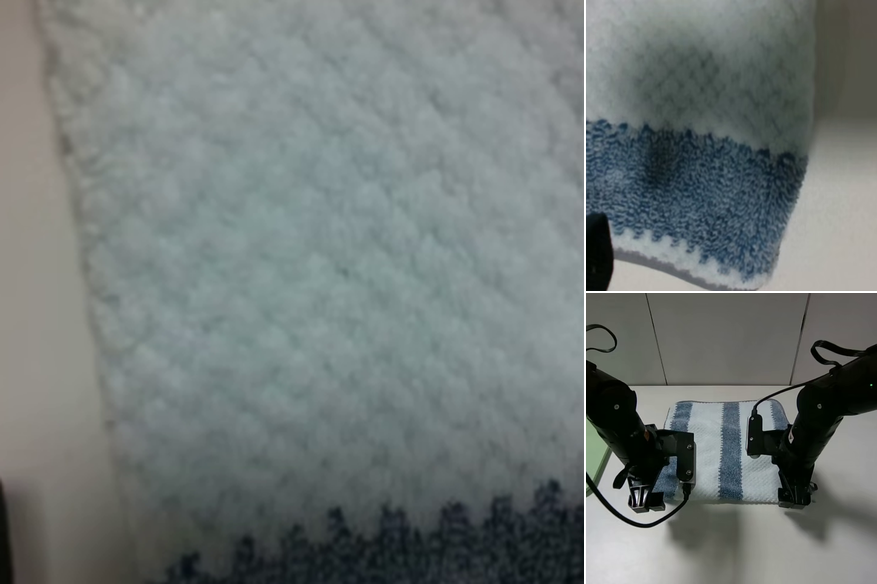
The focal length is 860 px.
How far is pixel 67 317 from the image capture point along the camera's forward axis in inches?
5.12

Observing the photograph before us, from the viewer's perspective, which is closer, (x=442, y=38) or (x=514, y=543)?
(x=442, y=38)

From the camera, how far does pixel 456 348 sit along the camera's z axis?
0.126m

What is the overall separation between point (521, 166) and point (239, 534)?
6.8 cm

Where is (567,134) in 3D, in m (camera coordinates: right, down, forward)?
(0.037, -0.021, 0.117)

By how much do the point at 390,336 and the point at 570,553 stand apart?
4.7 cm

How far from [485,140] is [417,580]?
6.9 cm

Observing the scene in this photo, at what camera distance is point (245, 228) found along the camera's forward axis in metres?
0.119

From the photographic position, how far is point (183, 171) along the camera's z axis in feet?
0.381

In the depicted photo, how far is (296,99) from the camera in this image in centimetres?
11.4

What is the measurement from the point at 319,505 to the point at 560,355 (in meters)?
0.042

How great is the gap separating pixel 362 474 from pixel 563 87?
2.44 inches

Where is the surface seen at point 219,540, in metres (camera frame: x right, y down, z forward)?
(-0.011, 0.038, 0.132)

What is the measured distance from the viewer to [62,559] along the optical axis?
0.142 metres

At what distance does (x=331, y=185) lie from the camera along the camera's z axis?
118mm

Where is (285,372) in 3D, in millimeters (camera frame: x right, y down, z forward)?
(-1, 12, 125)

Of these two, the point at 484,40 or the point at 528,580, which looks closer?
the point at 484,40

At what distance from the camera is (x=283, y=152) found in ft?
0.382

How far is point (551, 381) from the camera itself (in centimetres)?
12.7

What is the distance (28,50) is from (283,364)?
0.055m
